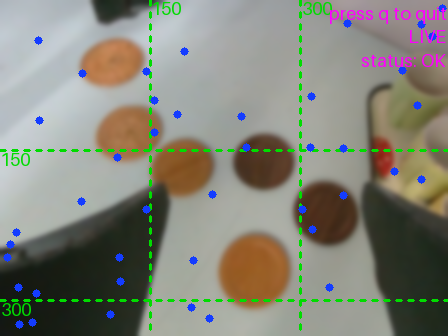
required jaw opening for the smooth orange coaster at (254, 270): 0.091 meters
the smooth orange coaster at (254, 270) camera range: 0.427 meters
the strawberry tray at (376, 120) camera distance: 0.538 meters
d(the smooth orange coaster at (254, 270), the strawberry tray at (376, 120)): 0.303 meters
